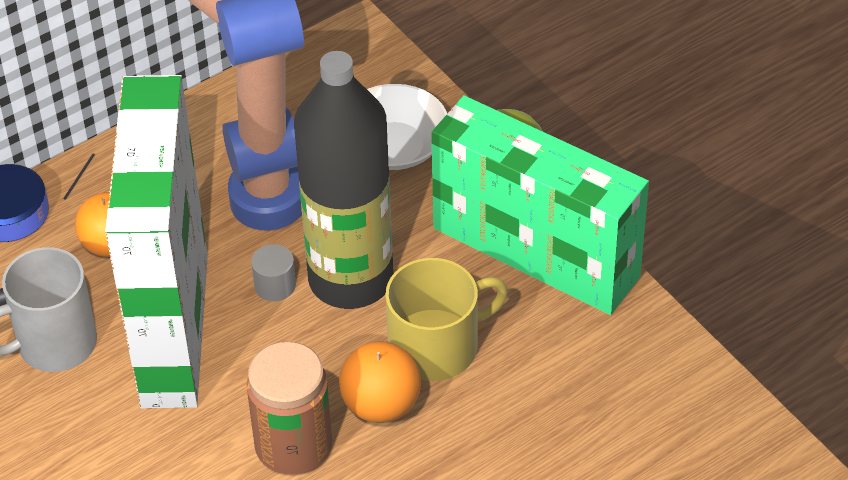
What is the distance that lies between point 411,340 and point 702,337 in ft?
0.982

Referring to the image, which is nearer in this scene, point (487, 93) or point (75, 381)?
point (75, 381)

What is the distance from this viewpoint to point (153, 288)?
2.018 meters

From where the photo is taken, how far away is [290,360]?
6.709 feet

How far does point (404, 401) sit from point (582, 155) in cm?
30.0

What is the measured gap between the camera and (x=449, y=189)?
2239 millimetres

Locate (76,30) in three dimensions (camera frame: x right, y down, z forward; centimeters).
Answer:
(-44.1, -26.6, 280.0)

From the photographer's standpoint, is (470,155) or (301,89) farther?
(301,89)

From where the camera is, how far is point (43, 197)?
2.299 meters

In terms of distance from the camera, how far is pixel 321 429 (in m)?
2.073

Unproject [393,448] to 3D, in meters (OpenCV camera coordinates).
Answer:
(-0.029, 0.201, 2.127)

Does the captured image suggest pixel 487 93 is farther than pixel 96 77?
Yes

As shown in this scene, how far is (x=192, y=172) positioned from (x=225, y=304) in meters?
0.159

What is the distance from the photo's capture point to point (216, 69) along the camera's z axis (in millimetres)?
3012

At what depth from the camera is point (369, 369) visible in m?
2.099

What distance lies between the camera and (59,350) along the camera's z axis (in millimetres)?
2168

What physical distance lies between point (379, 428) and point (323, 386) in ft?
0.386
